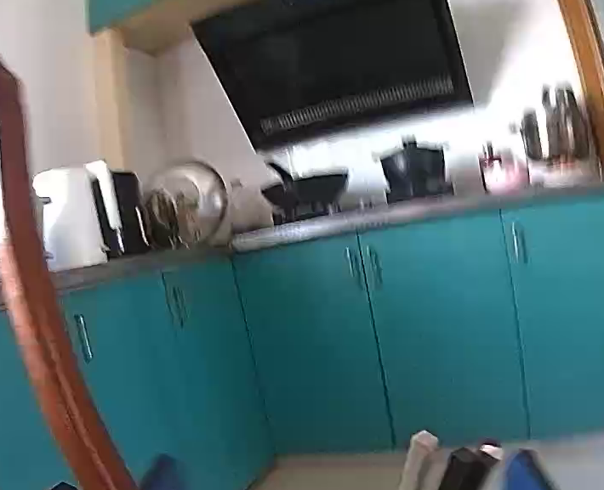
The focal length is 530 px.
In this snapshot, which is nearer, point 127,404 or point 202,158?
point 127,404

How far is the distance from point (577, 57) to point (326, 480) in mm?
1718

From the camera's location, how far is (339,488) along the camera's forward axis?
141.9 centimetres

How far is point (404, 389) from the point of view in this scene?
4.887ft

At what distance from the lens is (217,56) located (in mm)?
1876

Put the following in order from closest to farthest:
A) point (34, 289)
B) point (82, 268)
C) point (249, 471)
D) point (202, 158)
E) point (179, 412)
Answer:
point (34, 289), point (82, 268), point (179, 412), point (249, 471), point (202, 158)

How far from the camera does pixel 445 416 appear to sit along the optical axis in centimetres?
145.3

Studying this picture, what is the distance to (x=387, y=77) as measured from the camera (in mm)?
1812

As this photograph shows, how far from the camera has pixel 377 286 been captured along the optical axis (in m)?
1.499

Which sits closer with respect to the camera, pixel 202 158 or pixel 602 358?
pixel 602 358

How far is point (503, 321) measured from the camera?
4.500 ft

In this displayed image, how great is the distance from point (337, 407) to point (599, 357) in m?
0.810

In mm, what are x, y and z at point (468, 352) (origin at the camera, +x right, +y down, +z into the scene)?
(472, 298, 1414)

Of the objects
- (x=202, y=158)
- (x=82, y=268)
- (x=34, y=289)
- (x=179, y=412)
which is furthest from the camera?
(x=202, y=158)

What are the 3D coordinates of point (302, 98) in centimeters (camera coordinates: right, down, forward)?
(-0.5, -56.0, 193.9)

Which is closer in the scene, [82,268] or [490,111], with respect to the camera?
[82,268]

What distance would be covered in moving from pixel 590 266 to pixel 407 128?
0.895 meters

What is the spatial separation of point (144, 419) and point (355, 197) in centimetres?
116.3

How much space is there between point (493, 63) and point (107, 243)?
148.2cm

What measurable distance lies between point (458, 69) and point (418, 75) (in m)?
0.147

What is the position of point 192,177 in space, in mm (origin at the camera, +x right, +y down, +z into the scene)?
(-368, -232, 1740)

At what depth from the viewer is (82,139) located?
1.786m

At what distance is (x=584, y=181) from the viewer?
1276mm
